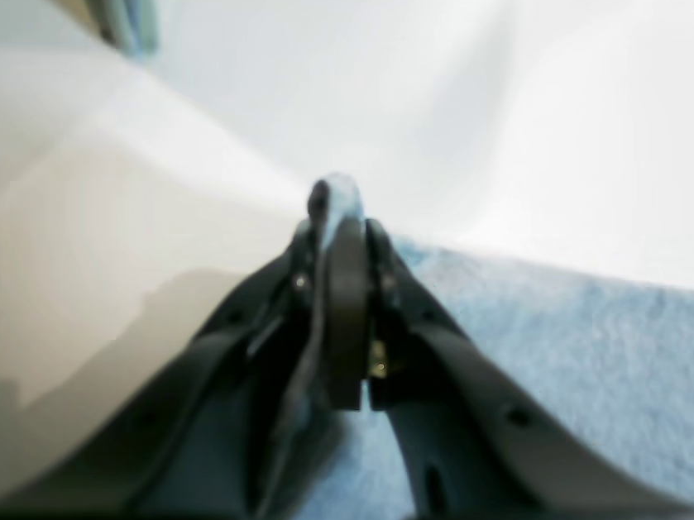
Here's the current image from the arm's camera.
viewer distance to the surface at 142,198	19 cm
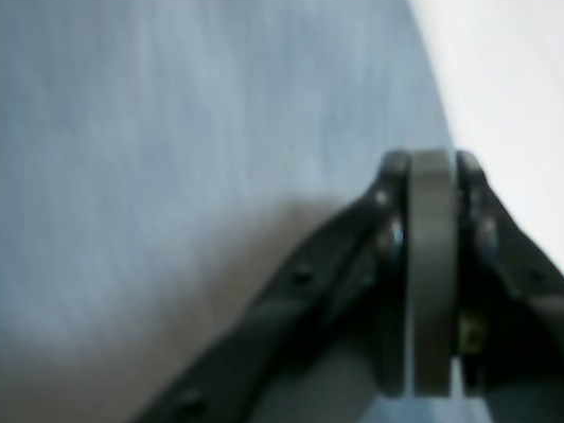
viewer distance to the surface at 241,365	7 cm
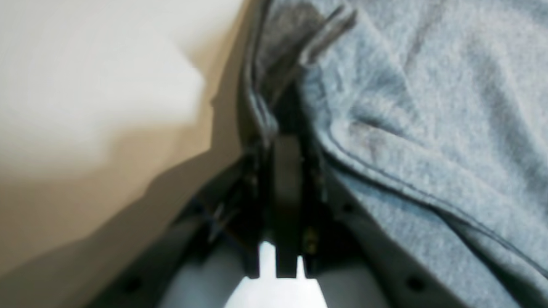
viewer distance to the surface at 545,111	21 cm
